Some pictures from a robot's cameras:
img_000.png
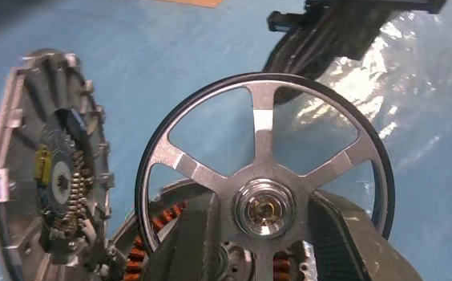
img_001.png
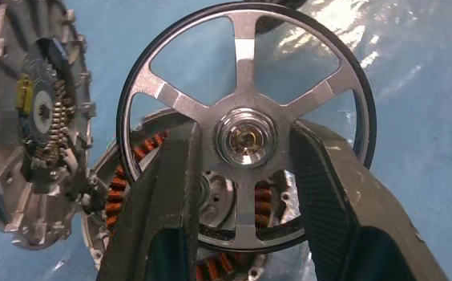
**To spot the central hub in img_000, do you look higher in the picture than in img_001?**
No.

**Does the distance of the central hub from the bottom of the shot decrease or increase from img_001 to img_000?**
Decrease.

